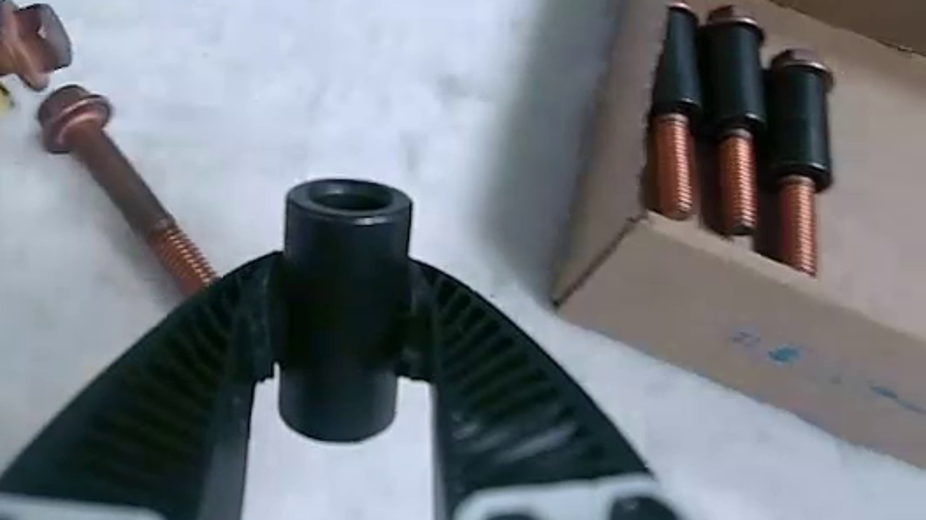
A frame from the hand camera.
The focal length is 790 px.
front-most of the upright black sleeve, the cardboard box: The upright black sleeve
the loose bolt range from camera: 19.9 centimetres
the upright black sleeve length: 4.2 centimetres
